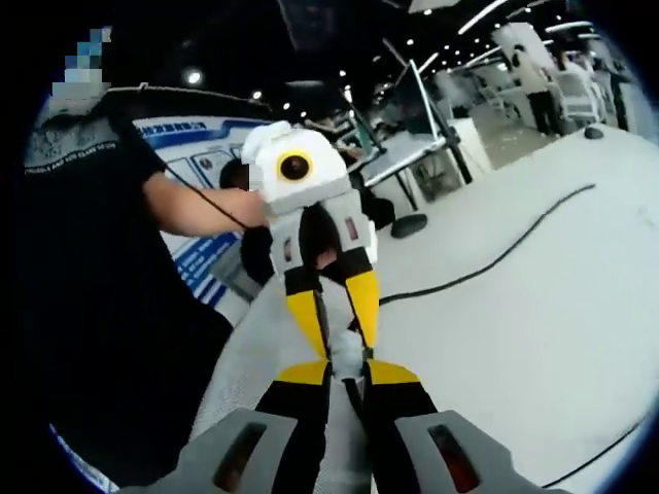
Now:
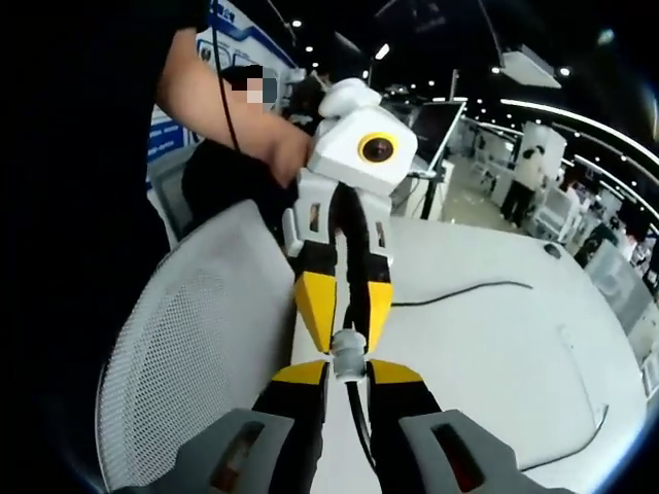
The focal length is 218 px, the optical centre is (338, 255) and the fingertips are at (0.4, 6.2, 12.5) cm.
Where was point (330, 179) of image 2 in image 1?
[293, 211]
